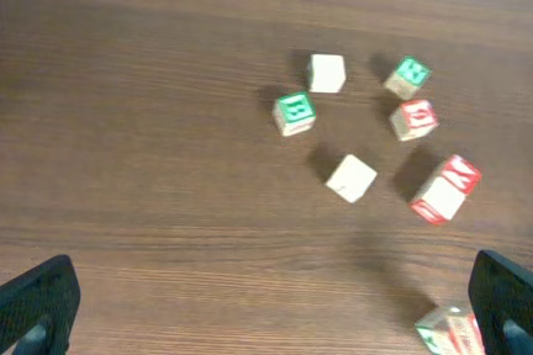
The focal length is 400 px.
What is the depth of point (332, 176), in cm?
37.8
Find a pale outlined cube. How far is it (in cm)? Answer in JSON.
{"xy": [294, 109], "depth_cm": 39.6}
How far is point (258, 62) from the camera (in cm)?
44.9
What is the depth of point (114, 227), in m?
0.358
